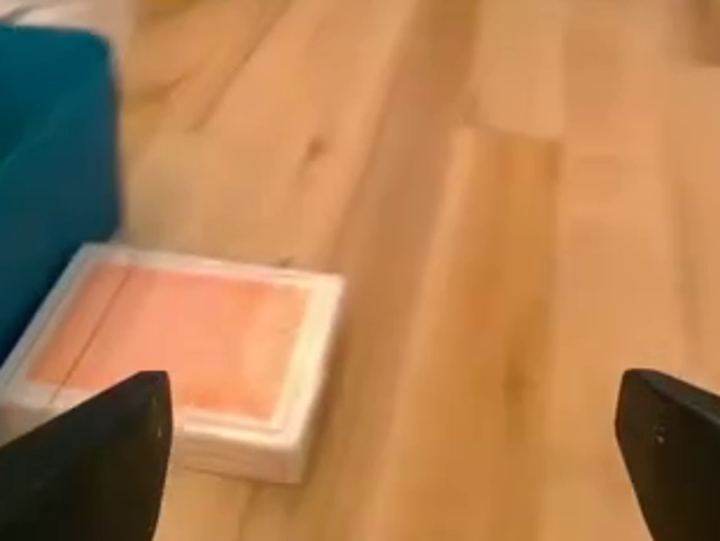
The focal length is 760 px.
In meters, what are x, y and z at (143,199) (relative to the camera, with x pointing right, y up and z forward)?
(-0.087, 0.029, 0.301)

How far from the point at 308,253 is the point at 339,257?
0.012 m

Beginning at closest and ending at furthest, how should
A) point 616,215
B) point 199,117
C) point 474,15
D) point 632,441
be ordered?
point 632,441 → point 616,215 → point 199,117 → point 474,15

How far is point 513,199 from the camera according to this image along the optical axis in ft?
0.985

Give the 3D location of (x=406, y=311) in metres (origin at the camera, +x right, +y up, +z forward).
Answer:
(0.016, -0.014, 0.256)

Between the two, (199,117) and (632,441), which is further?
(199,117)

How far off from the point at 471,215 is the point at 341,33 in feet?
0.540

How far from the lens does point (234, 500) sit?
205 mm

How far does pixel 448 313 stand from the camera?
0.838 ft

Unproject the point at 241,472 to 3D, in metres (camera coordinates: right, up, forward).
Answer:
(-0.033, -0.056, 0.207)

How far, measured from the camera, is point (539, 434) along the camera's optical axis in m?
0.220

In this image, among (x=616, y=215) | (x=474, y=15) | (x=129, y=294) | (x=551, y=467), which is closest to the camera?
(x=551, y=467)

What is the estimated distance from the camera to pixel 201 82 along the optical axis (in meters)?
0.368

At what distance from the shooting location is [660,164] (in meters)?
0.317

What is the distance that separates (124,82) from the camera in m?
0.370

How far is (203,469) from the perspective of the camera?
0.689 feet

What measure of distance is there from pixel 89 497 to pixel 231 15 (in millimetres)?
389

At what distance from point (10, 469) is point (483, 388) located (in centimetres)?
17.7

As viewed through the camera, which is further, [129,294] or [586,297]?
[586,297]

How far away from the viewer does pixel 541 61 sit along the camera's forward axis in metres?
0.381

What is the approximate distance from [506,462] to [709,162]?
178 millimetres

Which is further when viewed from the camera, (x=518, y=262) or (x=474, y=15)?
(x=474, y=15)

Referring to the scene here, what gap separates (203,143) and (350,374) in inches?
5.69
